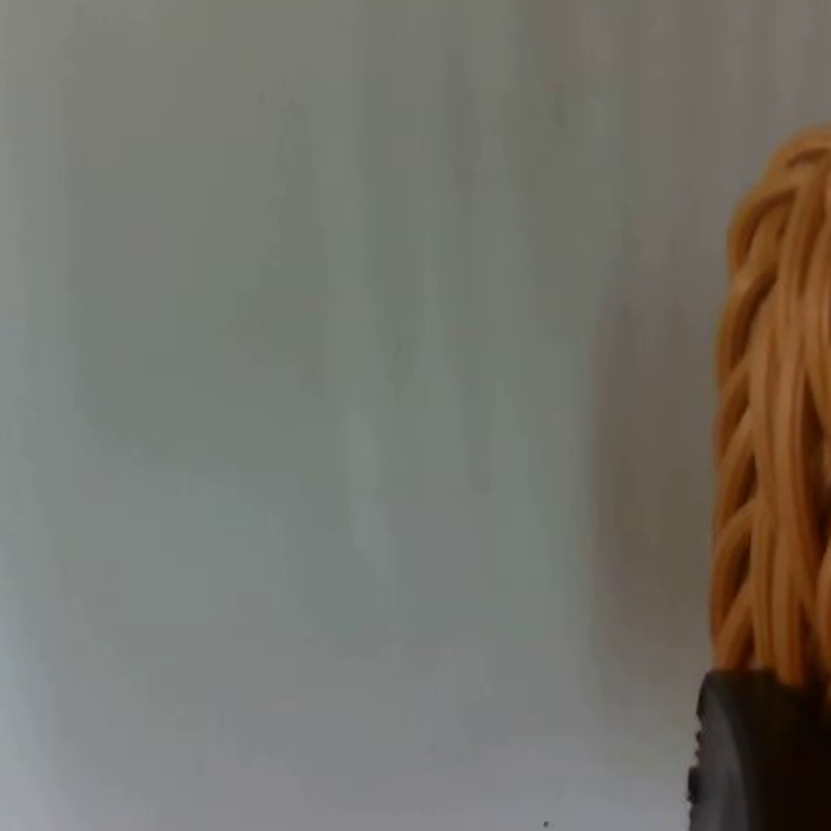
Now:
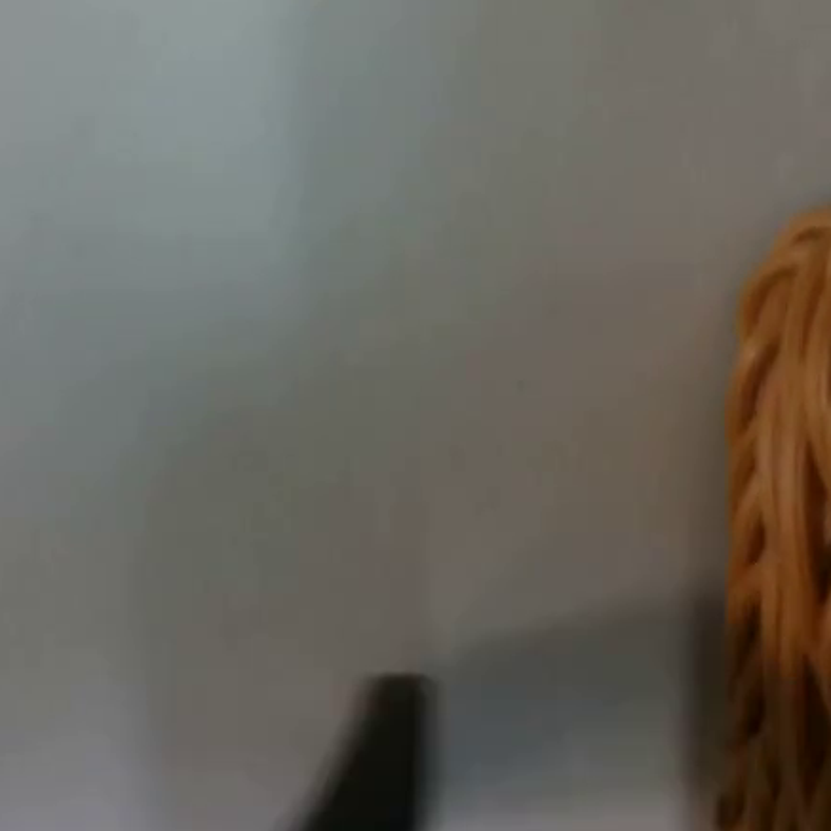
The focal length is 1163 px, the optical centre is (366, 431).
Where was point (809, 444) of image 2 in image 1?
moved
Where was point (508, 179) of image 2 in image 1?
out of view
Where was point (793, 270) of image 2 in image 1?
moved
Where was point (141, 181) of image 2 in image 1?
out of view
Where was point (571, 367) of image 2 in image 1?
out of view
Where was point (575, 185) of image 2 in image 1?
out of view
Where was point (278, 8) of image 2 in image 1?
out of view
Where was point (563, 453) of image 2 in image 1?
out of view
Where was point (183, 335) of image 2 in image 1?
out of view
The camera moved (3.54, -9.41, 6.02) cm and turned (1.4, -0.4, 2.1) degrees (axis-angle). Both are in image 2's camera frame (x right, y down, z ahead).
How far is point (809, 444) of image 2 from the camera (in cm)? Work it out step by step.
Match in image 1: it moved, so can't triangulate
Depth by eye ≈ 10.9 cm
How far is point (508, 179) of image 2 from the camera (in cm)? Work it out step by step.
Match in image 1: out of view, so can't triangulate
Depth by eye ≈ 12.5 cm
